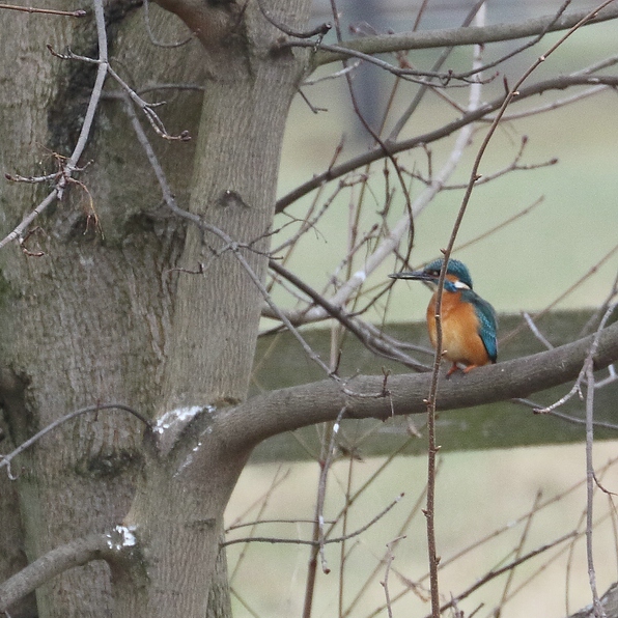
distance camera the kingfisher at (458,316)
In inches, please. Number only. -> 65.0
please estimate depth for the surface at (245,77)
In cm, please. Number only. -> 135.0
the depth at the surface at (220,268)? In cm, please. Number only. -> 136.2
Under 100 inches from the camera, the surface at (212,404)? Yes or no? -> Yes.
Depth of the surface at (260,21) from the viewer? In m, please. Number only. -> 1.342
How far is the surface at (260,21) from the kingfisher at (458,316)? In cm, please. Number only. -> 41.2
